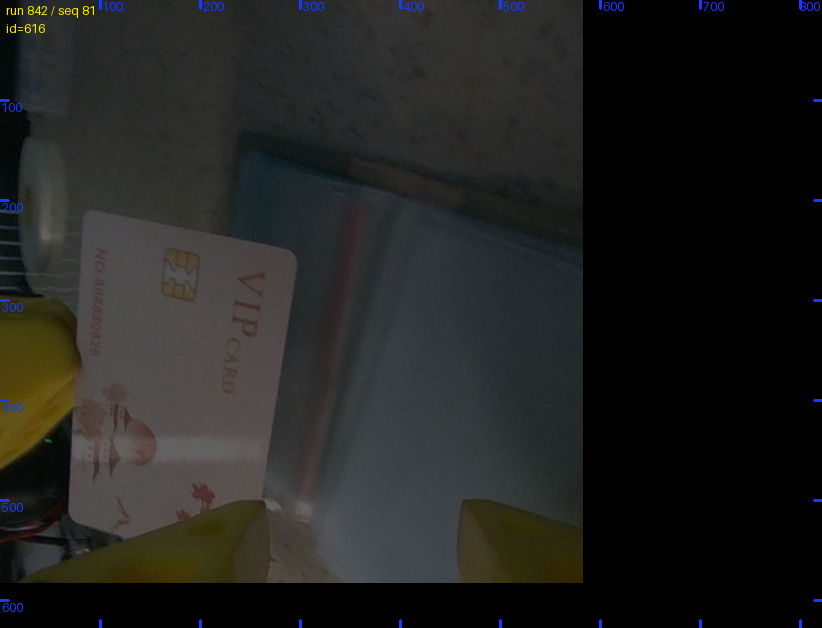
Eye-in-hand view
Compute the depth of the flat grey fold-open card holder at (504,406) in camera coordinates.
3.9 inches
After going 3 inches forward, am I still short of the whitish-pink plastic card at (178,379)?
no
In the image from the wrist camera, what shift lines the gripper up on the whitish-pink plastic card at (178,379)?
left 1.8 inches, then up 0.2 inches
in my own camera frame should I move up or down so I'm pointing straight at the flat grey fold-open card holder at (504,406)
up
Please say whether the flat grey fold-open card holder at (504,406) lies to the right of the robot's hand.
yes
